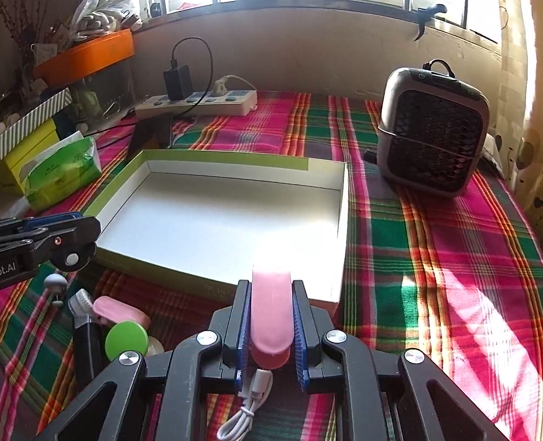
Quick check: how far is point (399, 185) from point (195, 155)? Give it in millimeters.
roughly 235 millimeters
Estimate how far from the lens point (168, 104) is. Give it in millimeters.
Around 440 millimeters.
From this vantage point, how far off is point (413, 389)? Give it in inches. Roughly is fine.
Depth: 2 inches.
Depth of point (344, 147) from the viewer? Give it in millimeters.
Estimated at 334 millimeters.
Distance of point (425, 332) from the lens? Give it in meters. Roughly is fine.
Around 0.15 meters.
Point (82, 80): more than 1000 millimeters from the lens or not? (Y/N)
N
